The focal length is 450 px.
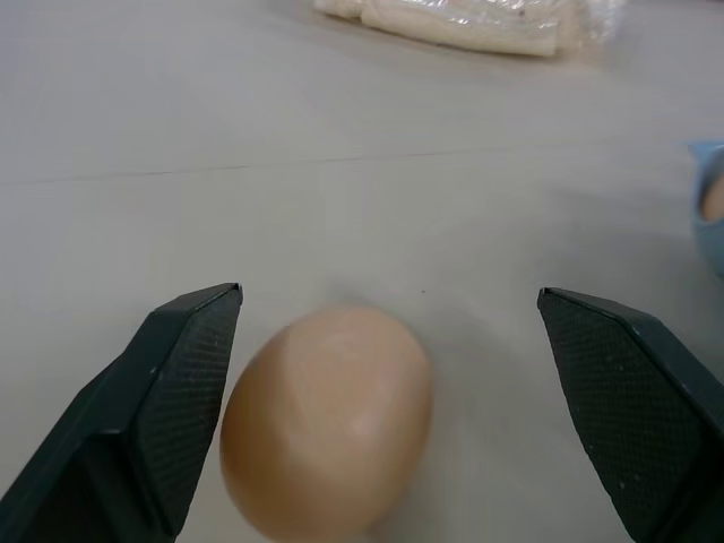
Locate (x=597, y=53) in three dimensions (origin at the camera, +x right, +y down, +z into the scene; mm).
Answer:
(160, -149, 298)

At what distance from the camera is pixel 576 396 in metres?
0.085

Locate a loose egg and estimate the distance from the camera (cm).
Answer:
[328,421], 7.8 cm

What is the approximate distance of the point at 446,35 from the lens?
277mm

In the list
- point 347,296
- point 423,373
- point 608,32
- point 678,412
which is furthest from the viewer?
point 608,32

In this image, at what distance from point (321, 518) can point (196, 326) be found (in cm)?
3.8

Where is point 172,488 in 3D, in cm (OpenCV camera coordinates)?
(-2.8, 3.2, 6.5)

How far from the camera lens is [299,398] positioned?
0.263 feet

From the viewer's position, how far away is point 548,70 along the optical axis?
279 mm

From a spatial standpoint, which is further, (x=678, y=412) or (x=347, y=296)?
(x=347, y=296)

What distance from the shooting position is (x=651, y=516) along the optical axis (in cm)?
6.4

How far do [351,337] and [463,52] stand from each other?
0.865 feet

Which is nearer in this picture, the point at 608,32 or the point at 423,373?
the point at 423,373

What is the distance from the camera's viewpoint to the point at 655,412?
2.51 inches

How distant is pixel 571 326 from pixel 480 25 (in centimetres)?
24.6

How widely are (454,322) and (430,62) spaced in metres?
0.214

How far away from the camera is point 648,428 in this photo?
0.065 meters

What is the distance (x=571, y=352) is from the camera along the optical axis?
0.288ft
